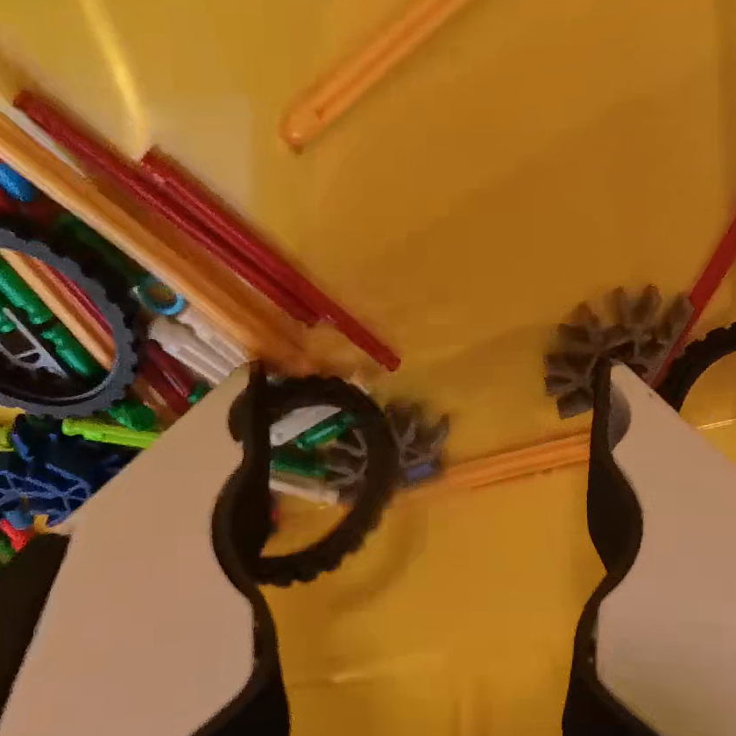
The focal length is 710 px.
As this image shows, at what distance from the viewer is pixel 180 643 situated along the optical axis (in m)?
0.075

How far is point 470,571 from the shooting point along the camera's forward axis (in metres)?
0.159

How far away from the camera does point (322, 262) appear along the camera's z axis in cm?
14.9

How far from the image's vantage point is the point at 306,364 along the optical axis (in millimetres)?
158
